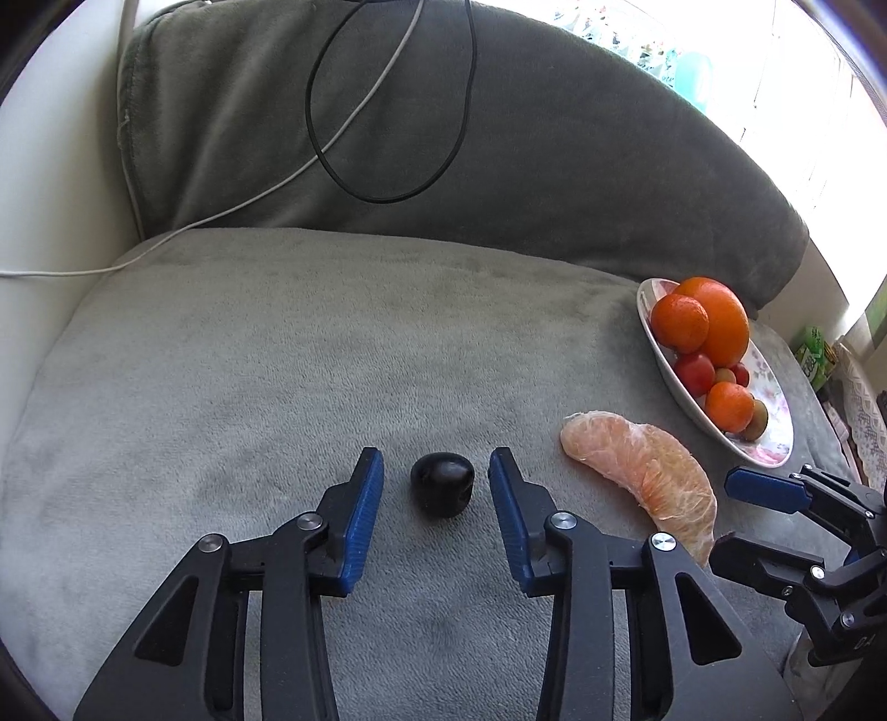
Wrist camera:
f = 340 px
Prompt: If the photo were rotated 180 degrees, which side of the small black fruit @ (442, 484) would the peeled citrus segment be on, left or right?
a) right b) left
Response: b

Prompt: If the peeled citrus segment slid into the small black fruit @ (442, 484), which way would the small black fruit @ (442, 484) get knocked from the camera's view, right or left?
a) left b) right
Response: a

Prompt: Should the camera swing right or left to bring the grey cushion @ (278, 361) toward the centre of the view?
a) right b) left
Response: b

